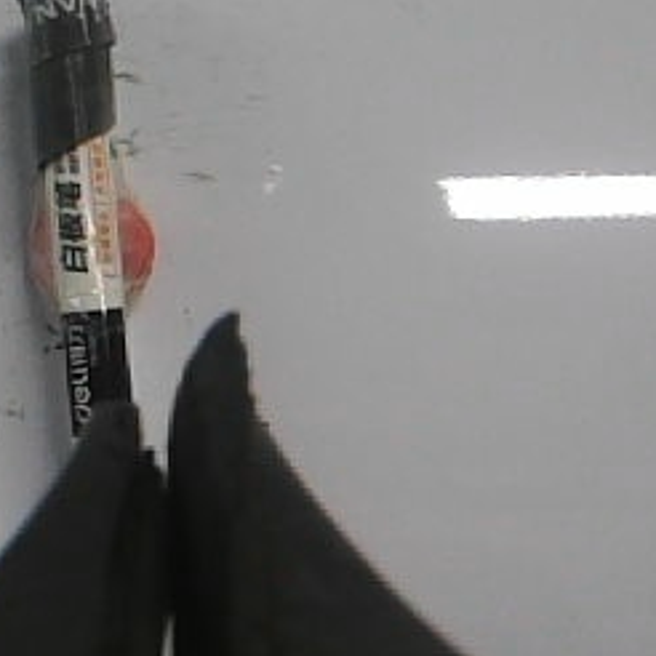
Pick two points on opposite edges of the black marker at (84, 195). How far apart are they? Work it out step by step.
Actual size ≈ 1.7 cm
Edge pixels: (42, 199), (116, 193)
Apparent size = √((116 - 42)² + (199 - 193)²) = 74 px
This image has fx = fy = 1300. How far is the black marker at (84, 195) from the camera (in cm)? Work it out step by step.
Distance = focal length × actual size / apparent size = 1300 × 1.7 / 74 = 29.9 cm
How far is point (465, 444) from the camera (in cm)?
32.7
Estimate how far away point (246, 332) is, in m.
0.328
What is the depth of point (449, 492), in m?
0.326
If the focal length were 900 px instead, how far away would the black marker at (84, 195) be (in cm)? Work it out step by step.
Distance = focal length × actual size / apparent size = 900 × 1.7 / 74 = 20.7 cm
